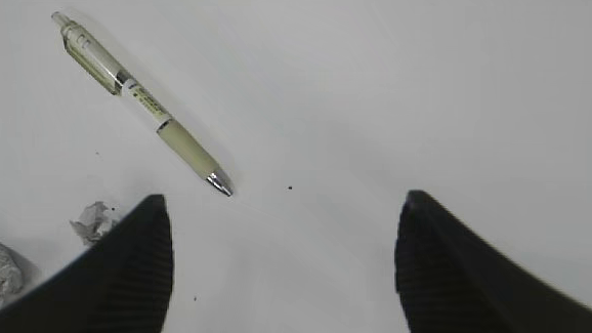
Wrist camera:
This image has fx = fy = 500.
**Which way should the gripper drift, right or left, to bump into the beige grip?**
left

**Is the beige grip inside a full-height crop that spans from the image's left edge to the gripper?**
yes

